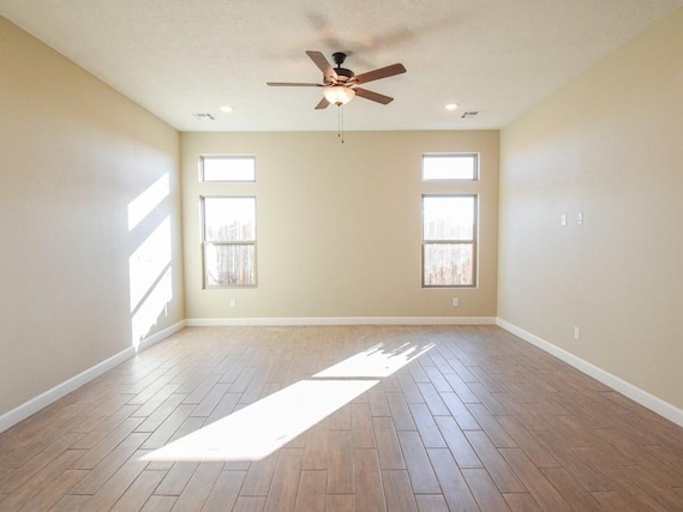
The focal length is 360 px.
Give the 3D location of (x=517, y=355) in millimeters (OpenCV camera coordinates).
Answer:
(1997, 1129, 4122)

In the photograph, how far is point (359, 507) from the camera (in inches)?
70.0

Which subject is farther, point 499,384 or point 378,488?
point 499,384

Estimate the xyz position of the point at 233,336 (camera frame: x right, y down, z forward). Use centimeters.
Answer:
(-151, 112, 498)

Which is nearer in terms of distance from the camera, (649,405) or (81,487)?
(81,487)

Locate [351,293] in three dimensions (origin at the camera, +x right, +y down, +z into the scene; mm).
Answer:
(144, 577, 5602)

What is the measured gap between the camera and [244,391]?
317cm

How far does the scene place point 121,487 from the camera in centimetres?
193

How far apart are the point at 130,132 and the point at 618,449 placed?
5.30 m

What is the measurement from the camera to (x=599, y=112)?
3420mm

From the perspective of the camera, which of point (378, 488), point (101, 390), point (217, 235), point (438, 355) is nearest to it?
point (378, 488)

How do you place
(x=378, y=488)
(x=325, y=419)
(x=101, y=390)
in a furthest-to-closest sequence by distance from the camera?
1. (x=101, y=390)
2. (x=325, y=419)
3. (x=378, y=488)

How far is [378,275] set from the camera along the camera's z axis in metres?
5.59

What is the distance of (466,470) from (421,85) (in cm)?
353

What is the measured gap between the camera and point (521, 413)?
2.77 metres

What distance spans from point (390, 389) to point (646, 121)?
3.02m

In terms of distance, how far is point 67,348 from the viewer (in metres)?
3.12

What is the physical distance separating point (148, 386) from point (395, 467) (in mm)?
2398

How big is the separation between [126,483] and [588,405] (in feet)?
10.8

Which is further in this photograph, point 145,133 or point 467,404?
point 145,133

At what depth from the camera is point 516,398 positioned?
3023mm

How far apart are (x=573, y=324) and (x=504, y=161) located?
264cm

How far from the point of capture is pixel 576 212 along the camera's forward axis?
12.3 feet
